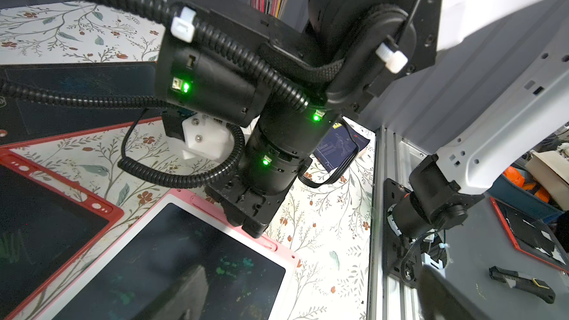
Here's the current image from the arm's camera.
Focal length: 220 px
Query: Is the dark blue book inside 0.75 m of the manipulator's finger tips?
Result: yes
